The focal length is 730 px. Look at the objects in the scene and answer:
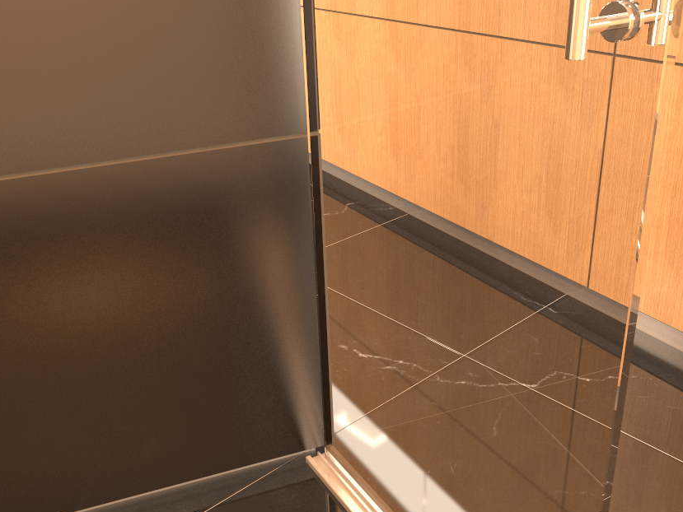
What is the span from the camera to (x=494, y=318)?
1224mm

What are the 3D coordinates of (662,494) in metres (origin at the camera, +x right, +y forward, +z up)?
(0.81, 1.90, -0.60)

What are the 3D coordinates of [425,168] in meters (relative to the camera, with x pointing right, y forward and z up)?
(0.15, 1.28, 0.15)

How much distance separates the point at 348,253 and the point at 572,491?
67cm

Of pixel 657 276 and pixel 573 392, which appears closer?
pixel 573 392

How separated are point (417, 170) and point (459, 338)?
31cm

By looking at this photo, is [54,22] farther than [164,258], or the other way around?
[164,258]

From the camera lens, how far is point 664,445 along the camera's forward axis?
6.77 ft

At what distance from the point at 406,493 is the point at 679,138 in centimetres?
136

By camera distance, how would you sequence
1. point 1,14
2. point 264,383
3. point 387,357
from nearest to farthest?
point 1,14
point 387,357
point 264,383

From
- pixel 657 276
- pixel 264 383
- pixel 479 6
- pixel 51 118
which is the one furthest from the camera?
pixel 657 276

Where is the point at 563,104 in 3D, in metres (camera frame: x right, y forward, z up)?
(0.30, 0.98, 0.20)

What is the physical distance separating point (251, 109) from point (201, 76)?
0.43 ft

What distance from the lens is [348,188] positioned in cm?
153

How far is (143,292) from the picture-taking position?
64.8 inches

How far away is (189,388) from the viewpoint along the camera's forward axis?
1789mm

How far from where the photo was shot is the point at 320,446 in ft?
6.86

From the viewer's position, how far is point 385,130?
1.36 m

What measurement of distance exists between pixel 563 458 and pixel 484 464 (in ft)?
0.73

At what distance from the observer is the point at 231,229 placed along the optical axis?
166 centimetres

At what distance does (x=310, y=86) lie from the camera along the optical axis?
5.13ft

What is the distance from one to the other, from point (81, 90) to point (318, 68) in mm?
482

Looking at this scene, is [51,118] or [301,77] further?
[301,77]
